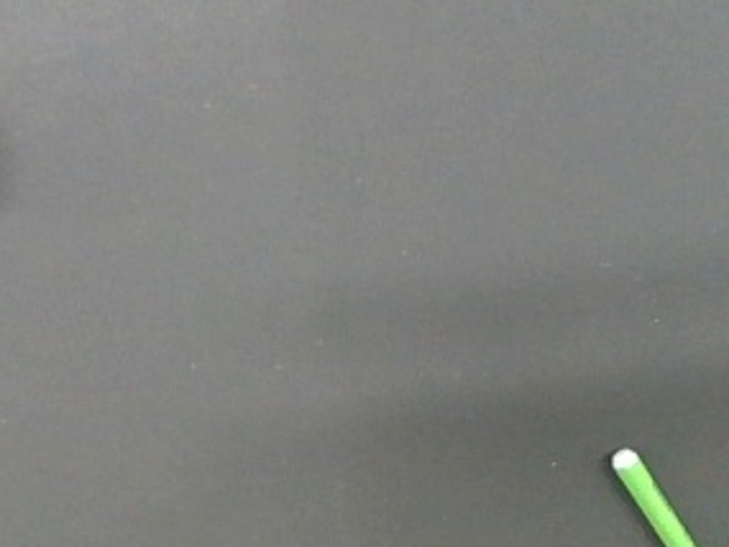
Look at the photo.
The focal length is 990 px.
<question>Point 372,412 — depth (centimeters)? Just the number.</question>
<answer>59.3</answer>
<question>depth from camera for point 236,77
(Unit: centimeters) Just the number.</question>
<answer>54.7</answer>
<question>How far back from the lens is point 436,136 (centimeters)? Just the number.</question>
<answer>56.4</answer>
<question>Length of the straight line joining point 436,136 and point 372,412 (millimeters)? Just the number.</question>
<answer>166</answer>
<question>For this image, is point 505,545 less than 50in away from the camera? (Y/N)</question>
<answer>Y.</answer>
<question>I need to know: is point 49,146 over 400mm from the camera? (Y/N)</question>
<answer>Y.</answer>
